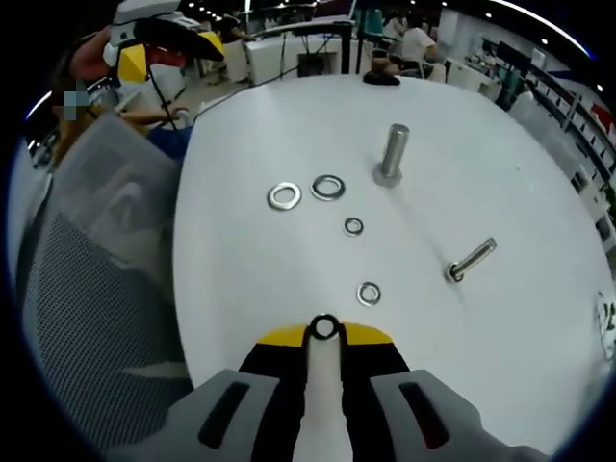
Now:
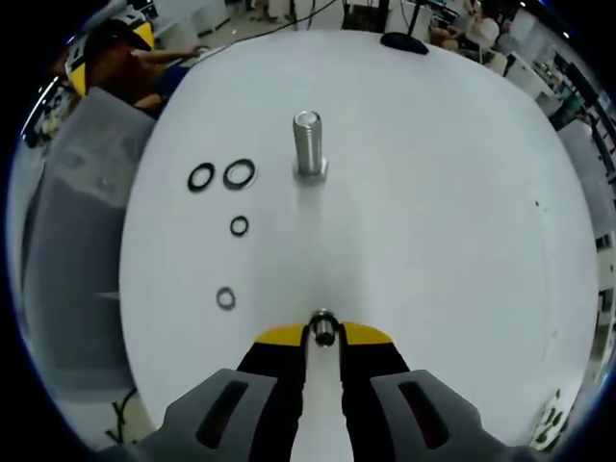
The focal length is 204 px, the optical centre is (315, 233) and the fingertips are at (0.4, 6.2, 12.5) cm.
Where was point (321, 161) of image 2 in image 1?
[401, 164]
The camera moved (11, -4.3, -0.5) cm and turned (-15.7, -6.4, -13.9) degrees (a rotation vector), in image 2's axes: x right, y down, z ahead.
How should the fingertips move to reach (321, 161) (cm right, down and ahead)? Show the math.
Match in image 1: (401, 164)
Lens distortion: too large to triangulate
Estimated depth ≈ 15.5 cm
Right of the camera ≈ 0.5 cm
Down from the camera ≈ -5.7 cm
From the fingertips = (right, down, depth) − fingertips = (0.5, -5.7, 15.5) − (0.4, 6.2, 12.5) = (0.1, -11.9, 3.0) cm
Between the fingers? no
